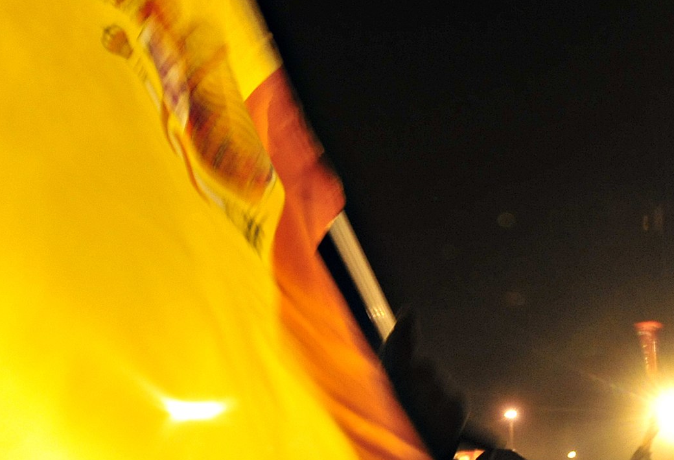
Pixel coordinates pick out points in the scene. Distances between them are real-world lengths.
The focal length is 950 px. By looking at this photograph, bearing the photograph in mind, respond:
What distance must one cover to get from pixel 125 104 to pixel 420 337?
1.65m

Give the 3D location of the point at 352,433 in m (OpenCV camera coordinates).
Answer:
(0.04, 0.54, 2.50)

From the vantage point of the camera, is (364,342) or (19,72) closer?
(19,72)

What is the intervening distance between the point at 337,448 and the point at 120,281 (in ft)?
2.46

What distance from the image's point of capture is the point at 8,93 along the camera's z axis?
1956mm

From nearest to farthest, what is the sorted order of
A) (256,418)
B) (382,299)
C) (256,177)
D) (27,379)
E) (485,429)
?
(27,379) → (256,418) → (256,177) → (382,299) → (485,429)

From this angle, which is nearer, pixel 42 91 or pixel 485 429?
pixel 42 91

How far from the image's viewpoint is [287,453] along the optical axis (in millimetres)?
2139

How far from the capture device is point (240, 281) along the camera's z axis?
2286 mm

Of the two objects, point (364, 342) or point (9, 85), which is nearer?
point (9, 85)

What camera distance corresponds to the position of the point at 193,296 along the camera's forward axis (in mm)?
2080

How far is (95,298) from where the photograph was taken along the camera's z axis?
1883 mm

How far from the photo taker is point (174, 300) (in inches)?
79.9

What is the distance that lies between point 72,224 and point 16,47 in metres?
0.41

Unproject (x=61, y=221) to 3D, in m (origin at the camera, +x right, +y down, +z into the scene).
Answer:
(-0.54, -0.02, 1.89)

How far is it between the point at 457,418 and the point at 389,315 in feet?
2.07

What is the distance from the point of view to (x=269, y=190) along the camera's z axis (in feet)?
8.75

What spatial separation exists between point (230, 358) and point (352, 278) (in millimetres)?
1234

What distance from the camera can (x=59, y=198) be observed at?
191cm

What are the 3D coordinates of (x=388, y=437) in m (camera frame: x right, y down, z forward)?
(0.15, 0.59, 2.68)

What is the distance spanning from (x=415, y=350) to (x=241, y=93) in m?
1.23

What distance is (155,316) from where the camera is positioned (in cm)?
198

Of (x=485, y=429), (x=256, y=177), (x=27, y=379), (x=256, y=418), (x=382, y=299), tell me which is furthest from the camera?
(x=485, y=429)
